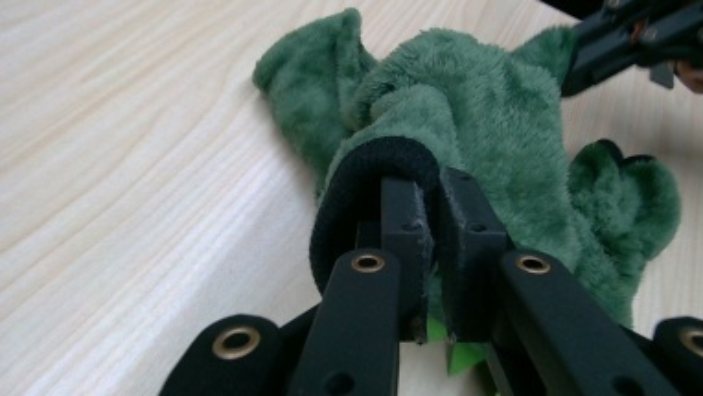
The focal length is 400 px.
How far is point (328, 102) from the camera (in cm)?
21.0
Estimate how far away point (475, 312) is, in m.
0.077
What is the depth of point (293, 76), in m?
0.221
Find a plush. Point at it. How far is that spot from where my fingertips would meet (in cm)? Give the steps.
Where the fingertips would meet: at (424, 201), depth ≈ 11.4 cm
Plush: at (451, 105), depth ≈ 13.7 cm
Forward = object depth − fingertip depth = 13.7 − 11.4 = 2.3 cm
Right of the fingertips ≈ 1.1 cm
Down from the fingertips ≈ -3.1 cm
Straight-line distance = √(forward² + right² + down²) = √(2.3² + 1.1² + (-3.1)²) = 4.0 cm
